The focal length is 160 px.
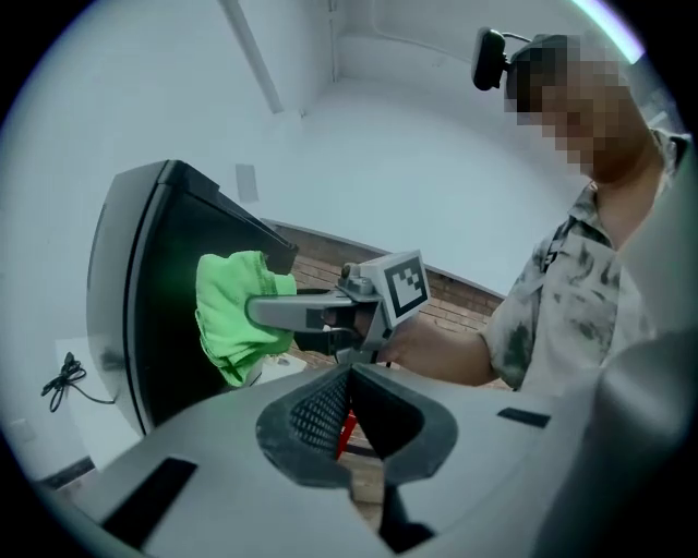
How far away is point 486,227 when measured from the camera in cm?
85.6

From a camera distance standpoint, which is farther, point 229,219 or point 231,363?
point 229,219

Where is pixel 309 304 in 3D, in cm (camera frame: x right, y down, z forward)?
(-3.8, 2.3, 15.5)

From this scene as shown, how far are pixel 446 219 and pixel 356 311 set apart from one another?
0.992 metres

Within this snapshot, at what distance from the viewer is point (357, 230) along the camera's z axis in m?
0.888

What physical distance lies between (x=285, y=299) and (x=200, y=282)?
0.082 metres

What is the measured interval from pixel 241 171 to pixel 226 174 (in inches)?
3.56

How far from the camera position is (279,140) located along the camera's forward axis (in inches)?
35.25

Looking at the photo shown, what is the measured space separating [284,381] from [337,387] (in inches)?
1.19

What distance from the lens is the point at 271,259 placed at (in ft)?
1.273

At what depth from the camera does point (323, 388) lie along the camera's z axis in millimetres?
73

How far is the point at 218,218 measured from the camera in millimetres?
198

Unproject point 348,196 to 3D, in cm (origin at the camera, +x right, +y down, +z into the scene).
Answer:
(-0.1, -48.9, 89.6)

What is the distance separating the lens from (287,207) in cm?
91.0

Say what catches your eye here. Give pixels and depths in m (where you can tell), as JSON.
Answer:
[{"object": "mini fridge", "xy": [153, 360]}, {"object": "green cloth", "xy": [232, 311], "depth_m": 0.135}]

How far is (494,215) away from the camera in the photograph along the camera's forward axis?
852 mm

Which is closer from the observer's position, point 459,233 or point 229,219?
point 229,219

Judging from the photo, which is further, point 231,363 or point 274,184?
point 274,184
